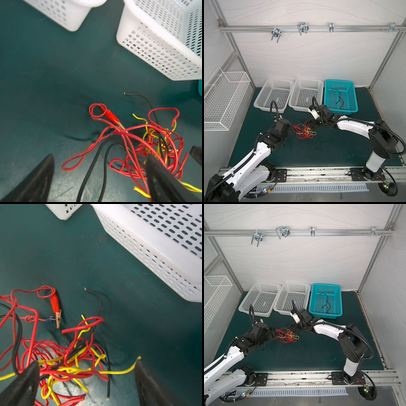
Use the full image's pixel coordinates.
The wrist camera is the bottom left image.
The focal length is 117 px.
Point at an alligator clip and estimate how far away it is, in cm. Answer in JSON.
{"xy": [54, 304], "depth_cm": 21.1}
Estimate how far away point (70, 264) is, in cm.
23.4
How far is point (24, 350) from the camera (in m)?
0.210
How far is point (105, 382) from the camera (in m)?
0.169
